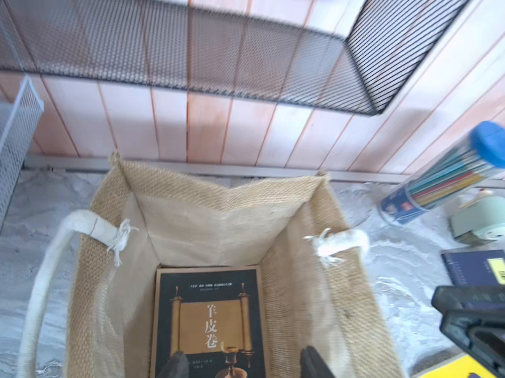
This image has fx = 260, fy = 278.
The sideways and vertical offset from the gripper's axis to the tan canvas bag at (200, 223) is 0.044 metres to the left and 0.040 metres down.
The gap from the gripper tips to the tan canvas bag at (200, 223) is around 0.175 metres.
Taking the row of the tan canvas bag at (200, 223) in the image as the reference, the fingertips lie below it.
